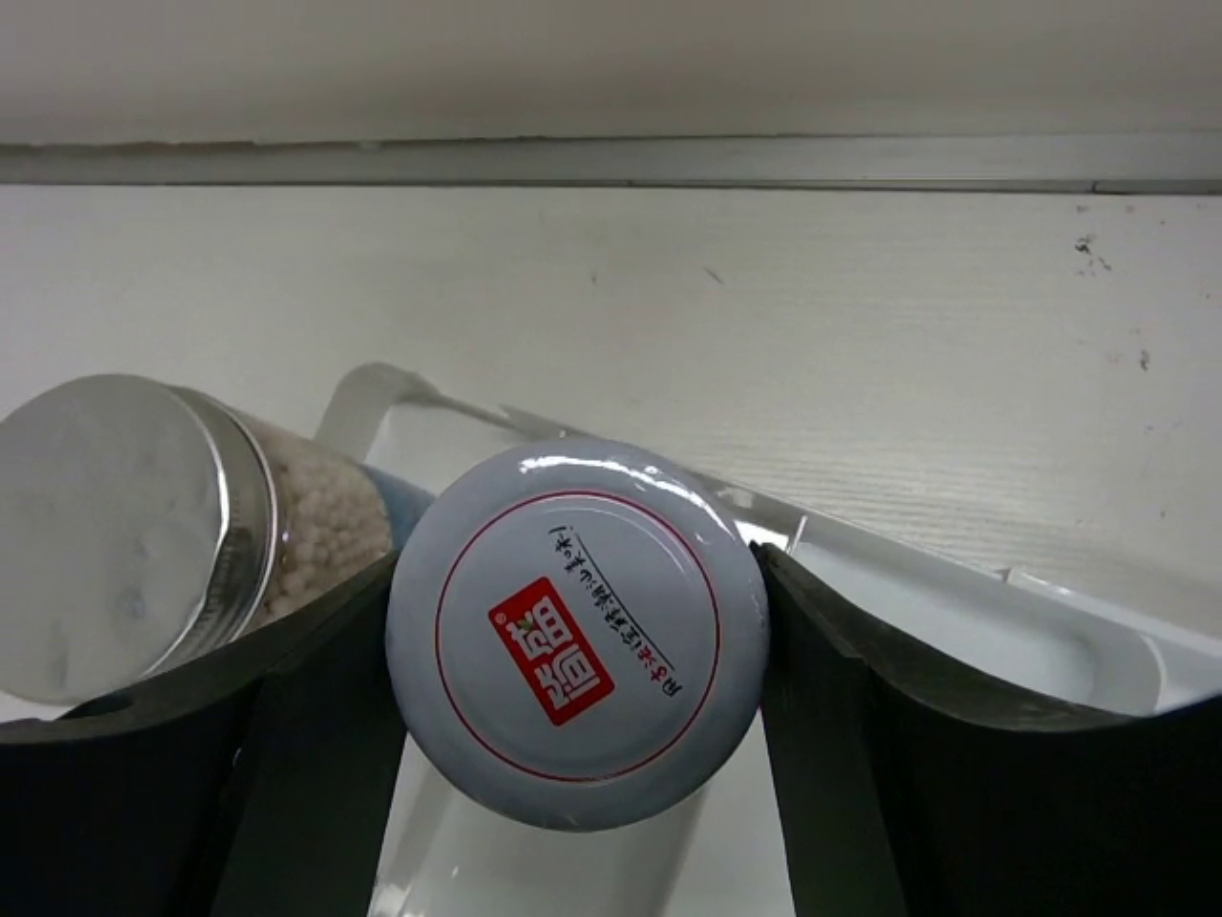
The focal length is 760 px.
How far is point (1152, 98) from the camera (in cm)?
26.3
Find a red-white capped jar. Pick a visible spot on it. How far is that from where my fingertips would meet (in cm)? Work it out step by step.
Where the fingertips would meet: pixel (588, 561), depth ≈ 14.9 cm
Red-white capped jar: pixel (573, 631), depth ≈ 11.7 cm
Ahead = object depth - fingertip depth = 11.7 - 14.9 = -3.2 cm
Right of the fingertips ≈ -0.1 cm
Down from the fingertips ≈ 0.7 cm
Straight-line distance = √(ahead² + right² + down²) = √((-3.2)² + (-0.1)² + 0.7²) = 3.3 cm
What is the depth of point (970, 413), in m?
0.257
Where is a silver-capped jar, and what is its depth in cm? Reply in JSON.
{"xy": [115, 526], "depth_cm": 12.9}
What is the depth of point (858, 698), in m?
0.079
